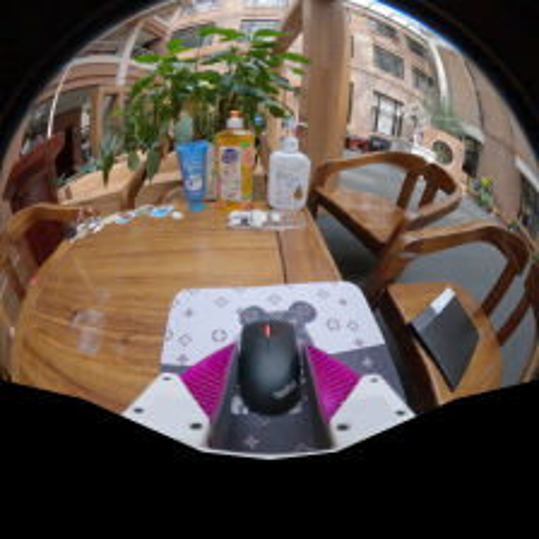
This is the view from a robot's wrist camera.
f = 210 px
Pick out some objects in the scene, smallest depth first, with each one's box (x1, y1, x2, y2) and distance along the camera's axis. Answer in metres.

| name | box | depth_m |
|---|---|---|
| mouse pad | [161, 282, 407, 452] | 0.242 |
| orange dish soap bottle | [214, 111, 255, 212] | 0.357 |
| colorful sticker | [219, 147, 243, 202] | 0.371 |
| blue squeeze tube | [176, 140, 207, 212] | 0.372 |
| clear plastic package | [226, 209, 306, 231] | 0.398 |
| white pump bottle | [267, 123, 310, 209] | 0.416 |
| wooden chair | [308, 152, 462, 255] | 0.831 |

